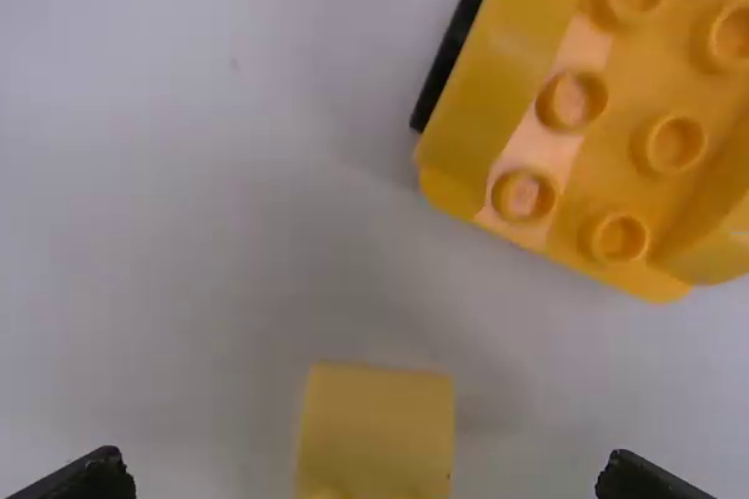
The displacement from the fingertips to the small yellow block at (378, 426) in the end-effector frame is 0 cm to the right, 1 cm up and 0 cm forward.
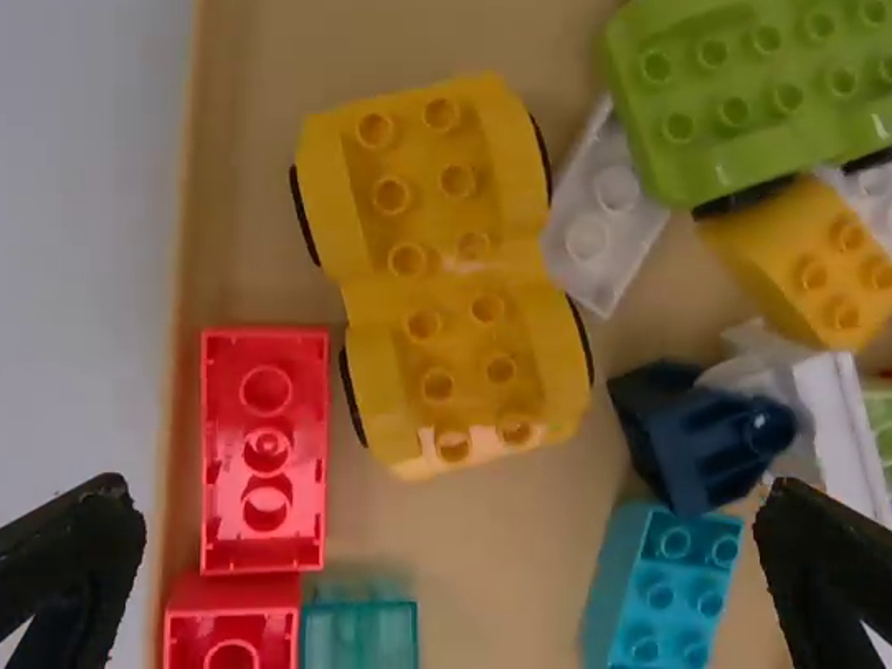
The displacement from the fingertips to the grey brick at (603, 215) in the end-effector frame is 4 cm to the right, 1 cm up and 10 cm forward.
